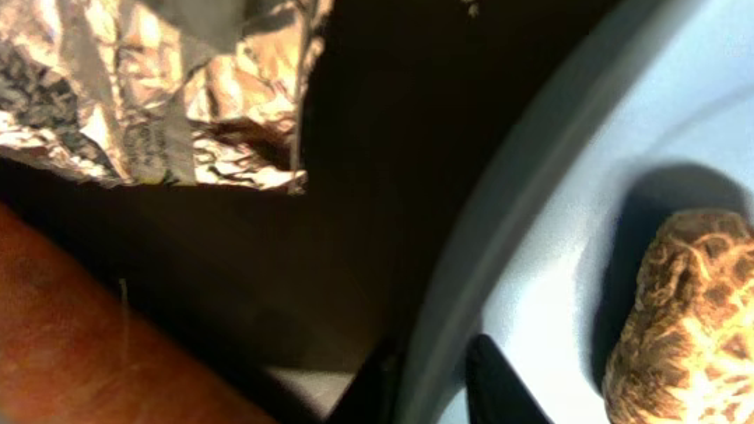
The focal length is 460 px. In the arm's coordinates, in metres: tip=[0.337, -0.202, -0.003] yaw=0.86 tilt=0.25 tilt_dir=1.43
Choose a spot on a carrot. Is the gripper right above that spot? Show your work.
Carrot: at (94, 385)
Where the gripper would land: (431, 358)
Error right in the picture ~ -0.055 m
Error up in the picture ~ 0.013 m (as if seen from straight overhead; perspective puts the point's pixel below the landing spot)
Picture right, in the arm's axes = (cos(yaw), sin(yaw)) = (cos(0.86), sin(0.86)) = (0.652, 0.758)
Picture up, in the arm's axes = (-sin(yaw), cos(yaw)) = (-0.758, 0.652)
Move = error right * picture right + error up * picture up = -0.055 * (0.652, 0.758) + 0.013 * (-0.758, 0.652) = (-0.046, -0.033) m
Target = tip + move = (0.337, -0.202) + (-0.046, -0.033) = (0.291, -0.235) m
Distance to move = sqrt((-0.046)**2 + (-0.033)**2) = 0.057 m
Lined up (within 0.02 m)? 0.057 >= 0.02, so no
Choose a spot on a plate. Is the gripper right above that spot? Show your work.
Plate: at (707, 108)
Where the gripper would land: (431, 358)
Error right in the picture ~ 0.052 m
Error up in the picture ~ 0.051 m
Picture right, in the arm's axes = (cos(yaw), sin(yaw)) = (cos(0.86), sin(0.86)) = (0.652, 0.758)
Picture up, in the arm's axes = (-sin(yaw), cos(yaw)) = (-0.758, 0.652)
Move = error right * picture right + error up * picture up = 0.052 * (0.652, 0.758) + 0.051 * (-0.758, 0.652) = (-0.005, 0.073) m
Target = tip + move = (0.337, -0.202) + (-0.005, 0.073) = (0.332, -0.129) m
Distance to move = sqrt((-0.005)**2 + 0.073**2) = 0.073 m
Lined up (within 0.02 m)? 0.073 >= 0.02, so no
